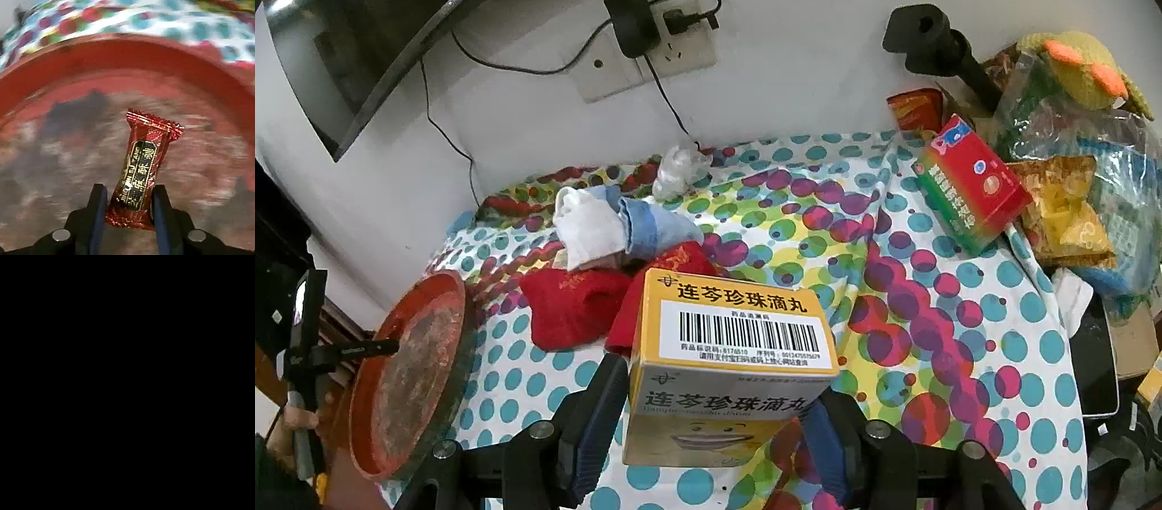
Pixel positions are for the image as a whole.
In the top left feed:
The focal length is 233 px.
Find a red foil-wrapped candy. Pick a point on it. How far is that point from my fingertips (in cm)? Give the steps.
Where the fingertips would meet: pixel (127, 187), depth ≈ 13.1 cm
Red foil-wrapped candy: pixel (143, 170), depth ≈ 12.1 cm
Ahead = object depth − fingertip depth = 12.1 − 13.1 = -1.0 cm
Right of the fingertips ≈ 0.9 cm
Down from the fingertips ≈ -1.2 cm
Straight-line distance = √(ahead² + right² + down²) = √((-1.0)² + 0.9² + (-1.2)²) = 1.8 cm
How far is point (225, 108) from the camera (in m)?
0.199
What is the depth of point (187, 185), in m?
0.176
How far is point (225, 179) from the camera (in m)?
0.176
